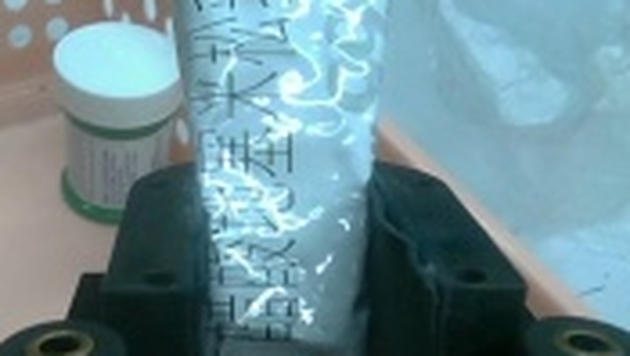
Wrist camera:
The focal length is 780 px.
> The small white jar located at <117, 116> vs the tube located at <286, 210>: is the first one nearer the camera? True or false?
False.
> So is pixel <250, 181> further from the camera than 0.2 m, would you say? True or false?
False.
> What is the direct line distance between the small white jar located at <117, 116> and the tube located at <286, 210>?
0.152 m.
> depth check: pixel <243, 77> vs pixel <66, 303>, which is farther
Pixel <66, 303>.
